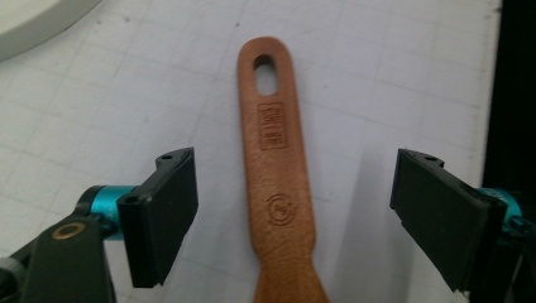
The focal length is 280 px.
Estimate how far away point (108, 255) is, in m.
0.095
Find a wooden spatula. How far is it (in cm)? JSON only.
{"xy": [282, 221], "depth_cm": 10.2}
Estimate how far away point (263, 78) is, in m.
0.127
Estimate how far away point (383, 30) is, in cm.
13.3
